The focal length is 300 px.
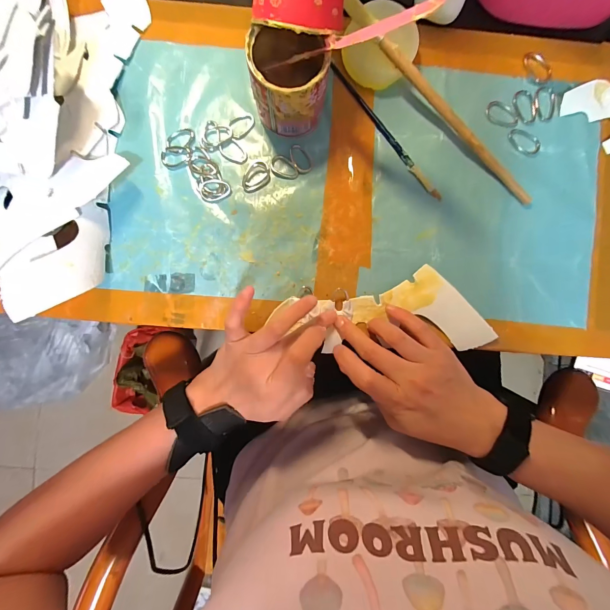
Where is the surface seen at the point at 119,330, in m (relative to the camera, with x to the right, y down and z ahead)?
(-0.648, 0.083, 1.058)

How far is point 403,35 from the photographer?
0.26 meters

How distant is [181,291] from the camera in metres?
0.29

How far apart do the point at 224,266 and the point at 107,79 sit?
198 mm

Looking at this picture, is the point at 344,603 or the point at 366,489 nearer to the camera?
the point at 344,603

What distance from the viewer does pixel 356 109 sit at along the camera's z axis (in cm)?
28.8

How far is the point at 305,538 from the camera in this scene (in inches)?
7.88

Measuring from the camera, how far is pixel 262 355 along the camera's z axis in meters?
0.25

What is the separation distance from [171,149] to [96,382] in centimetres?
107.0

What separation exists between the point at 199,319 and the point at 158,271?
2.38 inches

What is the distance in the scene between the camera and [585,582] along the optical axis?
181 mm

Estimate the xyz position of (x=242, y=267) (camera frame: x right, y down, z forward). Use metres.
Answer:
(-0.062, -0.038, 0.294)

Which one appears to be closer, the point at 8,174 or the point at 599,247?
the point at 8,174

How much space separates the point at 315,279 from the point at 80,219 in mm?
214

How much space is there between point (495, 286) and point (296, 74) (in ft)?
0.91

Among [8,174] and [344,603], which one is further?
[8,174]

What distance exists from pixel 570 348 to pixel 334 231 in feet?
0.85

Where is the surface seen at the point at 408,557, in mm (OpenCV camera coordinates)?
(64, 156, 196)

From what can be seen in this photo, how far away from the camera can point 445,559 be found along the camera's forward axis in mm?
192

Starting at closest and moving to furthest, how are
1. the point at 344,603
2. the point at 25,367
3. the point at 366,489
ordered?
the point at 344,603 → the point at 366,489 → the point at 25,367

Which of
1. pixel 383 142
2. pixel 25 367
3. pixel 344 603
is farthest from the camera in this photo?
pixel 25 367

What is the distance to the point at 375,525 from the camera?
8.15 inches

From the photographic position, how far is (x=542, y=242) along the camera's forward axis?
0.982 feet
